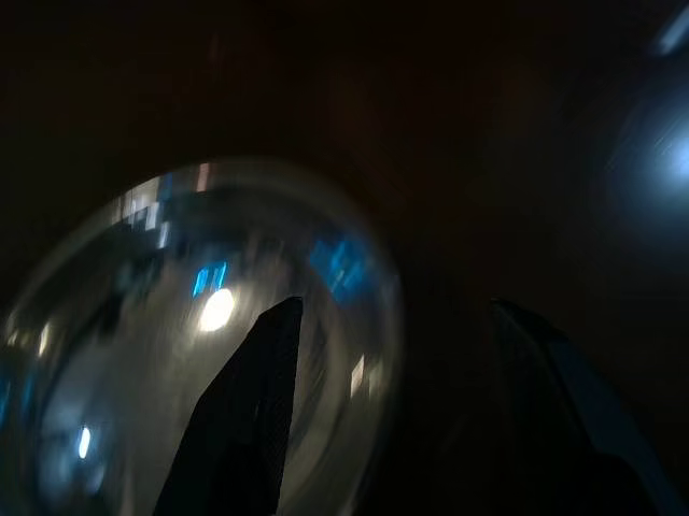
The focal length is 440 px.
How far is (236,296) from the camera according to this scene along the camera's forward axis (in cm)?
17.1

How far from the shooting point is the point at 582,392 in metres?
0.07

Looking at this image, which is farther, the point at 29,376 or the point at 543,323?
the point at 29,376

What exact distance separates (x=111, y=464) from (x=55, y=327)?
70 mm

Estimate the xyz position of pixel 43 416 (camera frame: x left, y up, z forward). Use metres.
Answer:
(0.110, -0.061, 0.159)

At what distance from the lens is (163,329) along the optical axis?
0.17 metres

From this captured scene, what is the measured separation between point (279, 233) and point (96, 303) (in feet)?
0.26

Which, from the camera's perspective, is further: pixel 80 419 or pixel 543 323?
pixel 80 419

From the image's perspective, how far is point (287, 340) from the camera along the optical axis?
0.310 ft

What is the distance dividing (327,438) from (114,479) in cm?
7.3

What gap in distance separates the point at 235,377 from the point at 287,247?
0.10m

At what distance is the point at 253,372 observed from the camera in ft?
0.26

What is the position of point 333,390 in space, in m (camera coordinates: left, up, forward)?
(0.004, -0.049, 0.155)

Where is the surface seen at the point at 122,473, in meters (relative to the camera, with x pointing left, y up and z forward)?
(0.075, -0.075, 0.146)

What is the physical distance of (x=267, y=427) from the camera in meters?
0.07

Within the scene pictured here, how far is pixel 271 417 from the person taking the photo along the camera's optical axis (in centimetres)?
7.6

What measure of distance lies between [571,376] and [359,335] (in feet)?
0.30

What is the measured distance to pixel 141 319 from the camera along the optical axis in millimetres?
169

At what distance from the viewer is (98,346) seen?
17.0 centimetres

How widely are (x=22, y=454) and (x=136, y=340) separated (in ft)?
0.18
